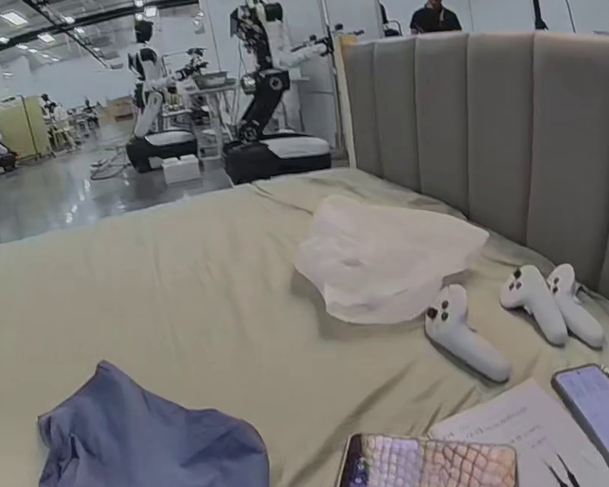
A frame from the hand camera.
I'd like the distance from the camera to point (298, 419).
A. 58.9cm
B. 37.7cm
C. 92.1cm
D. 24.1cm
B. 37.7cm
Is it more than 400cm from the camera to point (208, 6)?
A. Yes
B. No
A. Yes
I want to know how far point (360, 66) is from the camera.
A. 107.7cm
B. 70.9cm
A. 107.7cm
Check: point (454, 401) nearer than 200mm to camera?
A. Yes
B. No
B. No
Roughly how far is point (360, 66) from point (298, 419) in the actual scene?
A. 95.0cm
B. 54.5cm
A. 95.0cm
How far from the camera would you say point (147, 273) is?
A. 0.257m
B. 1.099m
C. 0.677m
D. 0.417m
C. 0.677m
